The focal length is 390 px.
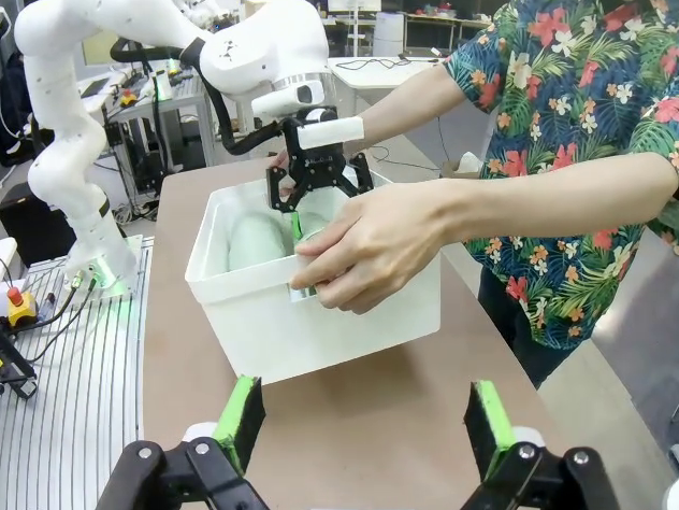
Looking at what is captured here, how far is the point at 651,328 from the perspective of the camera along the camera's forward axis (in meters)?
1.71

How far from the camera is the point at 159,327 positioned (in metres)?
0.64

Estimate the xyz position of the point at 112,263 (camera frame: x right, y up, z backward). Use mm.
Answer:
(-574, -17, -864)

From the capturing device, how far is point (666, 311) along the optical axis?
1795mm

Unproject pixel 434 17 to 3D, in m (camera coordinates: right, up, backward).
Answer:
(1.530, 3.840, -5.336)

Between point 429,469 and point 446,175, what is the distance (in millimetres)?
2192

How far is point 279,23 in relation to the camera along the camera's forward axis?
451mm

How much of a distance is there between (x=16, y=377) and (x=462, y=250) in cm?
214.3

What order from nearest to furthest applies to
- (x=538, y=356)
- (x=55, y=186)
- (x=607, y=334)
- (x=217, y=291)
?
(x=217, y=291), (x=55, y=186), (x=538, y=356), (x=607, y=334)

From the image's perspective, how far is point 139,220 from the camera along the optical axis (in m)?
2.30

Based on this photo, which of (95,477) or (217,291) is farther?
(95,477)

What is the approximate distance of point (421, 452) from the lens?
479 mm

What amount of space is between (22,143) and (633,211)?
3.21 meters

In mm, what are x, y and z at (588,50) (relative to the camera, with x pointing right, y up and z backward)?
(369, 308, -435)

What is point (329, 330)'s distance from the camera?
44.9 cm

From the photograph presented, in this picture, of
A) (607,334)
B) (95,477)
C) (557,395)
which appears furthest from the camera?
(607,334)

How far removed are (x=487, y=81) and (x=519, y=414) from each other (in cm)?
57.7

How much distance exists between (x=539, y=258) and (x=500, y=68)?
1.172 ft

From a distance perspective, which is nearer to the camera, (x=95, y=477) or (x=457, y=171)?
(x=95, y=477)

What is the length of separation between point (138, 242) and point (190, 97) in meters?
1.38

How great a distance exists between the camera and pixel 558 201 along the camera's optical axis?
1.066ft

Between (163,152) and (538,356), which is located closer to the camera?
(538,356)

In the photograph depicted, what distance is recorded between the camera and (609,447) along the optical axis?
4.057ft
